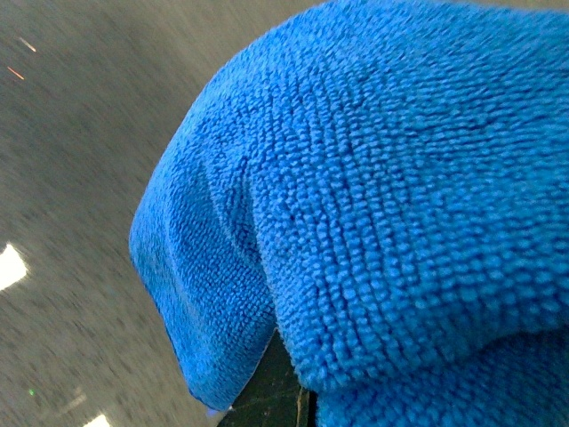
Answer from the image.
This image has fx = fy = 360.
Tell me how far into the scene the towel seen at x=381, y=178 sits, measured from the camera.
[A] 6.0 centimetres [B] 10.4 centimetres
[A]
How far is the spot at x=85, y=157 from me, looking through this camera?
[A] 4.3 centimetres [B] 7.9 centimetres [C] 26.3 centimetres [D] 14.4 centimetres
[C]
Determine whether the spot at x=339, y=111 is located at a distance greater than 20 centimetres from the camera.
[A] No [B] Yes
[A]
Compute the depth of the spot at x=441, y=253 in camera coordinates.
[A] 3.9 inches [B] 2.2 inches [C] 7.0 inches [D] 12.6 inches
[B]
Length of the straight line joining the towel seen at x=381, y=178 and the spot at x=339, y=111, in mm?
15 millimetres
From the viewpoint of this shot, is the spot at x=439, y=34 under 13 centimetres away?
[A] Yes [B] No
[A]
